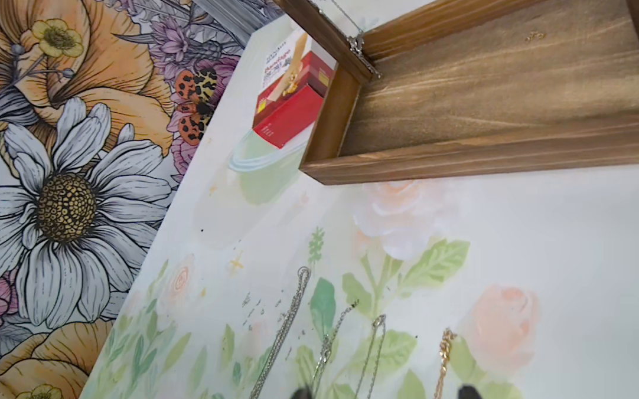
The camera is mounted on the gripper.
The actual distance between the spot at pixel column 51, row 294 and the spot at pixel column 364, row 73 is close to 608 millimeters.
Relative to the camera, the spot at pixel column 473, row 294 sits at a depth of 246 millimeters.
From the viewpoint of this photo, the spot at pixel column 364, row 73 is 423 millimeters away.
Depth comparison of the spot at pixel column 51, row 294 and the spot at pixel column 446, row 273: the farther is the spot at pixel column 51, row 294.
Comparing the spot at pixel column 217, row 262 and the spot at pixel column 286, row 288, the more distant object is the spot at pixel column 217, row 262.
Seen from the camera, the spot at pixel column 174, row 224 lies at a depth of 705 millimeters.
